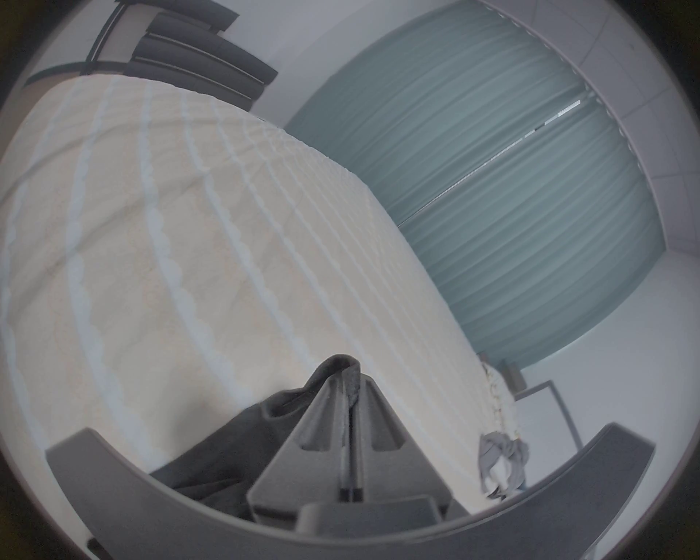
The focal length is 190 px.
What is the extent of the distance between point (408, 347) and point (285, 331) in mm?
277

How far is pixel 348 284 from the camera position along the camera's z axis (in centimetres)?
32.1

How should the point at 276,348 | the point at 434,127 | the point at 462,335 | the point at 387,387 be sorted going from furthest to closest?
the point at 434,127 → the point at 462,335 → the point at 387,387 → the point at 276,348

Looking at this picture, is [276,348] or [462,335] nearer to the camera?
[276,348]

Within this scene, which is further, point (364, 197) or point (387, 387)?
point (364, 197)

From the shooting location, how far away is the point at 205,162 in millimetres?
193

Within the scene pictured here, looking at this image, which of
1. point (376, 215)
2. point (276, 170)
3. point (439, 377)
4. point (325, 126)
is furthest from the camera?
point (325, 126)

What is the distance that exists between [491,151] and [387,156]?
2.671 feet

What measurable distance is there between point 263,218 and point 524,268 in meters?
1.68

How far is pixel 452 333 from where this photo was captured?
2.667 ft

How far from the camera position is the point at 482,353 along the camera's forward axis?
139.1 cm

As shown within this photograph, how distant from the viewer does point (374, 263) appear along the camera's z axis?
47.2 cm

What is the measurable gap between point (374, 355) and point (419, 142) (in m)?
1.61

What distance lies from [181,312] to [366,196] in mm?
986

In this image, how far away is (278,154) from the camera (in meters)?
0.38

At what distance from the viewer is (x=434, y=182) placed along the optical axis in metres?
1.26

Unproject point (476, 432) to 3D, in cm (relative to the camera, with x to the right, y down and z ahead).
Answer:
(39.9, 47.8, 42.2)

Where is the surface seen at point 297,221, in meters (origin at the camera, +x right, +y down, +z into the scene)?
(-0.085, -0.097, 0.301)

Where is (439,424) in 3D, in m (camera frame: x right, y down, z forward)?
(0.176, 0.284, 0.294)

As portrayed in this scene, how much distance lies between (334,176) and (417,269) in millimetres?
594

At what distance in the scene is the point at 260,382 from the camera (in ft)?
0.44

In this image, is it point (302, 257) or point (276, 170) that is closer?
point (302, 257)

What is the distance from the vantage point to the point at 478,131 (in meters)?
1.01
